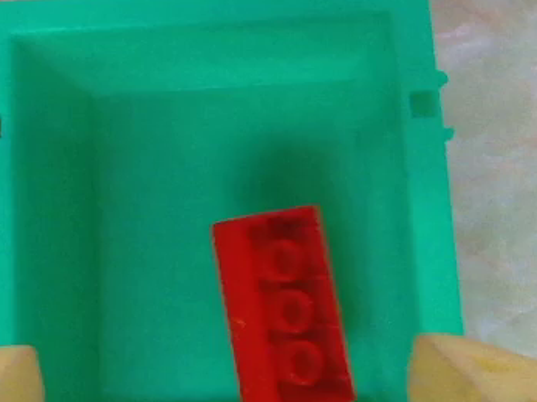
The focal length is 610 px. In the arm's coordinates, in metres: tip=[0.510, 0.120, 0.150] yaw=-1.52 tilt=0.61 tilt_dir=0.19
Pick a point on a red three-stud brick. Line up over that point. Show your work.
Red three-stud brick: pixel (283, 317)
Spot straight below the gripper: (254, 303)
Gap right in the image ≈ 0.009 m
Gap up in the image ≈ -0.004 m
Image right, in the arm's axes = (cos(yaw), sin(yaw)) = (cos(-1.52), sin(-1.52)) = (0.051, -0.999)
Image up, in the arm's axes = (-sin(yaw), cos(yaw)) = (0.999, 0.051)
Move = gap right × image right + gap up × image up = 0.009 × (0.051, -0.999) + (-0.004) × (0.999, 0.051) = (-0.004, -0.009) m
Target = tip + move = (0.510, 0.120) + (-0.004, -0.009) = (0.506, 0.111) m
Length of the move = √((-0.004)² + (-0.009)²) = 0.010 m
Lined up already (within 0.02 m)? 0.010 < 0.02, so yes
